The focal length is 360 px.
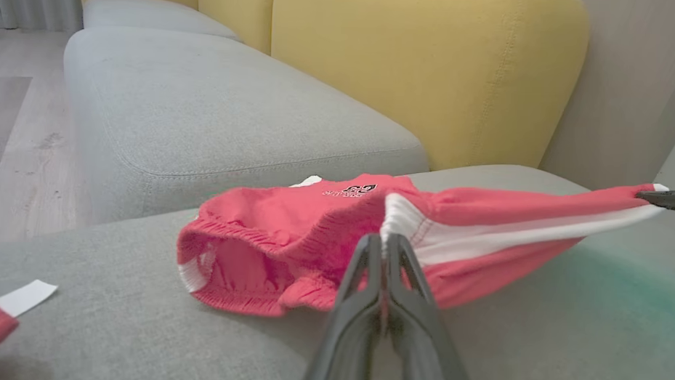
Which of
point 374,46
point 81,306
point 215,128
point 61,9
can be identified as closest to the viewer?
point 81,306

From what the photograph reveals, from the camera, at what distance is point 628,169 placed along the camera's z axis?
2.313 feet

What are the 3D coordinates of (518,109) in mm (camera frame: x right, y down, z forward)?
(364, -164, 687)

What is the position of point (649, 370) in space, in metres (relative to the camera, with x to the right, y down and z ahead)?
(0.218, 0.126, 0.210)

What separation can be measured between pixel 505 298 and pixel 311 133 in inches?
17.19

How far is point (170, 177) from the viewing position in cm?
47.5

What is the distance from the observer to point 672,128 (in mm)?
719

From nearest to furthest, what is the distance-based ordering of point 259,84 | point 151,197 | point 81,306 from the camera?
1. point 81,306
2. point 151,197
3. point 259,84

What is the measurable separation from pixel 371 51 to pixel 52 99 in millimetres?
1367

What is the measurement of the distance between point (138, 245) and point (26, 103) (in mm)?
1640

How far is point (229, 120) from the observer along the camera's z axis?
0.587 m

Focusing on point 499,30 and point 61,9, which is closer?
point 499,30

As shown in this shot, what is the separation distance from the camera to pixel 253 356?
0.192 meters

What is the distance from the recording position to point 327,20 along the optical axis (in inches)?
43.93

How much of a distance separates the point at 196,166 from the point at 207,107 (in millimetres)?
165

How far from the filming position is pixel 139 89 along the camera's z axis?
676mm

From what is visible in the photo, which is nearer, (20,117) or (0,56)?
(20,117)

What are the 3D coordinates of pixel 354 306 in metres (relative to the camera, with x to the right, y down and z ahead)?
(0.004, 0.026, 0.076)

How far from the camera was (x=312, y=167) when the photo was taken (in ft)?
1.873

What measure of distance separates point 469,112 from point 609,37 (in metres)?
0.368

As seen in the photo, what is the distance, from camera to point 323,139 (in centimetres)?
61.0

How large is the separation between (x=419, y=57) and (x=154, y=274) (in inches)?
28.05

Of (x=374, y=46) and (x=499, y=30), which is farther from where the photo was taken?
(x=374, y=46)
